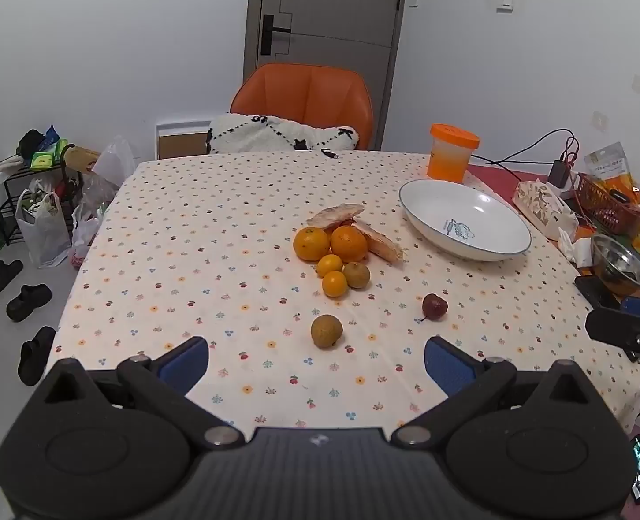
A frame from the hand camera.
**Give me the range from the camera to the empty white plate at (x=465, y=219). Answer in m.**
about 0.471 metres

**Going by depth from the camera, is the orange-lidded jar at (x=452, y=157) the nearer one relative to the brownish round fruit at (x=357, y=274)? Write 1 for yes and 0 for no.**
0

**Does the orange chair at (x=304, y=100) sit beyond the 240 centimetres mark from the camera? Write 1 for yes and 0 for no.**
0

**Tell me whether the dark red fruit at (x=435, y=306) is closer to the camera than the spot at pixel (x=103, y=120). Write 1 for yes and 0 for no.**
1

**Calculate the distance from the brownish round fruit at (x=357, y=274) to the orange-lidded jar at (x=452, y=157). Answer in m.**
about 0.387 metres

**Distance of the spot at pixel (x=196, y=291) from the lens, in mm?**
about 303 millimetres

